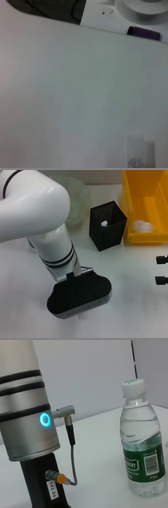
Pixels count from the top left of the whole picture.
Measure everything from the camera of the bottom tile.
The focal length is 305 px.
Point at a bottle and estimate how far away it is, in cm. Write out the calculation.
Location: (141, 440)
Edges: (131, 380), (150, 496)
Size in the image = √((150 - 131)² + (496 - 380)²) = 118 px
Real size ≈ 17.9 cm
Depth = focal length · real size / size in the image = 305 · 17.9 / 118 = 46.3 cm
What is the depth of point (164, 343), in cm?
80.2
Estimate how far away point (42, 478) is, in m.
0.318
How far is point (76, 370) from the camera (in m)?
0.935
